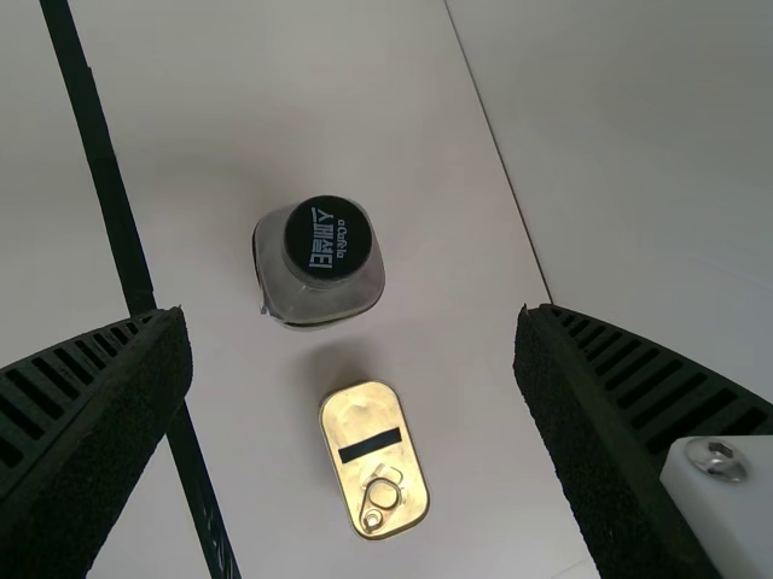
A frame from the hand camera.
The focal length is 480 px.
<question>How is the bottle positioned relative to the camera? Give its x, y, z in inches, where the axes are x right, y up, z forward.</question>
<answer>(-1.0, 0.7, 8.2)</answer>
